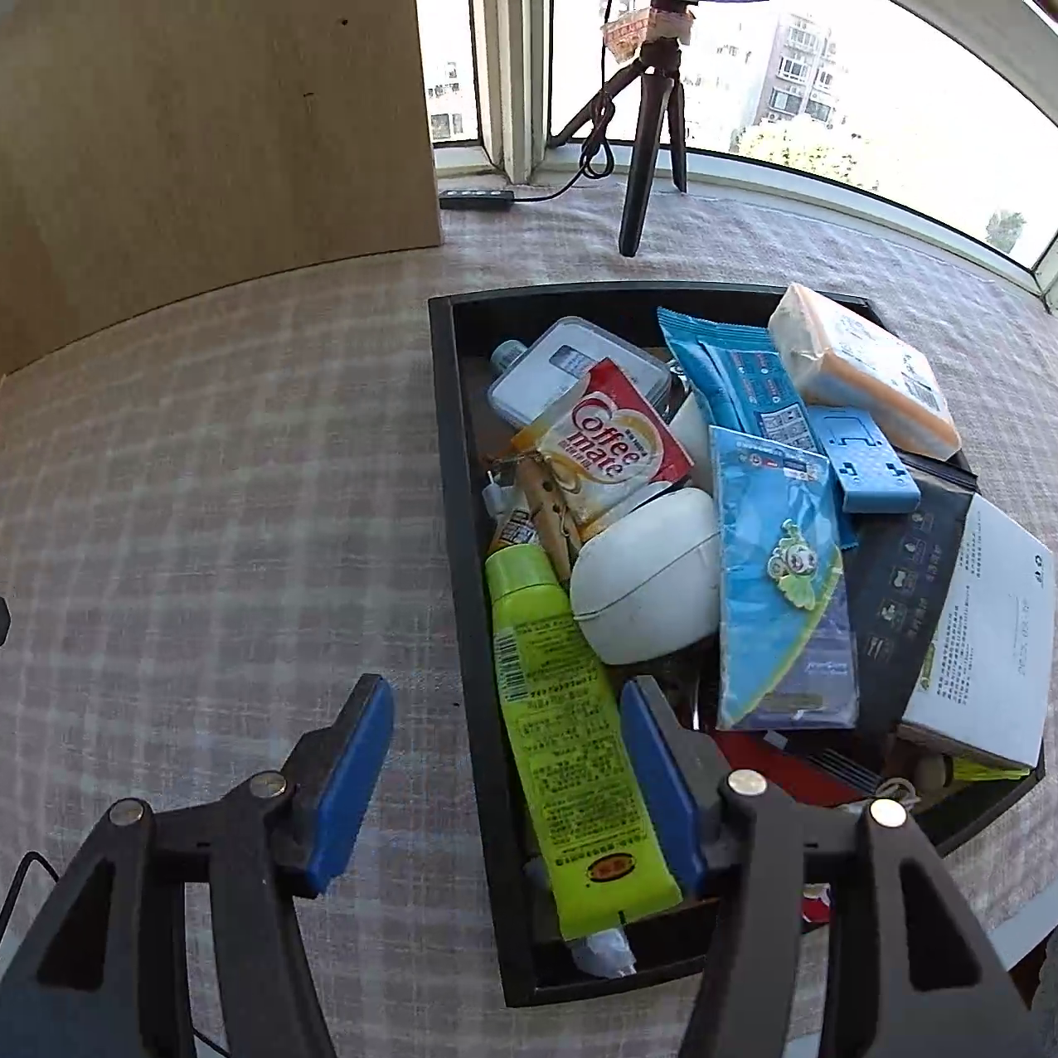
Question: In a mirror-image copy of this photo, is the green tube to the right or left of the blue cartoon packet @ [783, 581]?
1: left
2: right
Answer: 2

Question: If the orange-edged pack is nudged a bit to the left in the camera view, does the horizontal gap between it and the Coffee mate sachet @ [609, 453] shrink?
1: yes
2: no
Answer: 1

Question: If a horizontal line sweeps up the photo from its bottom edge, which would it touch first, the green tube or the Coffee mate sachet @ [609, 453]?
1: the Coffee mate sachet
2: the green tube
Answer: 2

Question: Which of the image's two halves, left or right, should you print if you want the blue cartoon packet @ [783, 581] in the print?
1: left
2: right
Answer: 2

